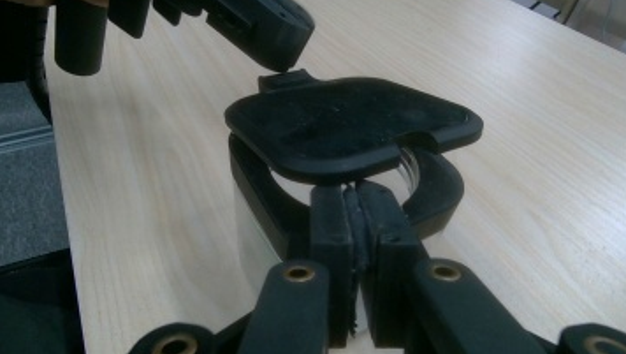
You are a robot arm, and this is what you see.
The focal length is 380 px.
> What's farther from the viewpoint: the spot at <393, 213> or the lid @ <345, 122>?
The lid @ <345, 122>.
> Camera-wise, the spot at <280, 242> or the spot at <292, 147>, which is closer?
The spot at <280, 242>.
> How far does the camera sit from the spot at <266, 36>? I need it in inches. Round it.
6 in.
> is the spot at <447, 92> closer than 20 in to the camera
(yes/no)
Yes.
> Tell me the distance from the camera to the spot at <308, 275>. I need it in inches. Round it.
3 in.
